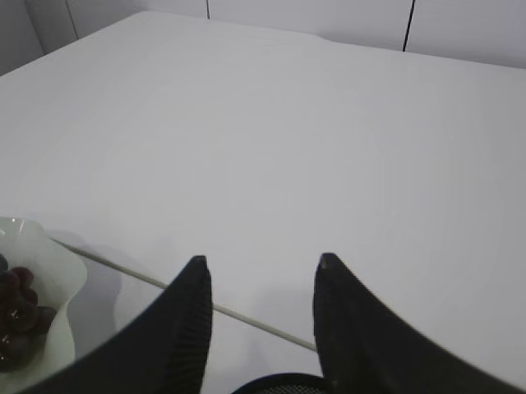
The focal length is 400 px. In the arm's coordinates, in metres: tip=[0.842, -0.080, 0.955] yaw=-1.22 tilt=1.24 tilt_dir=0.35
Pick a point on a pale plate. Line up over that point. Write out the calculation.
Pale plate: pixel (62, 287)
Spot straight below the gripper: (259, 373)
Offset right in the image ~ -0.139 m
Offset up in the image ~ 0.091 m
Image right, in the arm's axes = (cos(yaw), sin(yaw)) = (cos(-1.22), sin(-1.22)) = (0.344, -0.939)
Image up, in the arm's axes = (-sin(yaw), cos(yaw)) = (0.939, 0.344)
Move = offset right * image right + offset up * image up = -0.139 * (0.344, -0.939) + 0.091 * (0.939, 0.344) = (0.038, 0.162) m
Goal = tip + move = (0.842, -0.080) + (0.038, 0.162) = (0.880, 0.082) m
Distance to move = sqrt(0.038**2 + 0.162**2) = 0.166 m
Lined up before moving (within 0.02 m)? 0.166 >= 0.02, so no
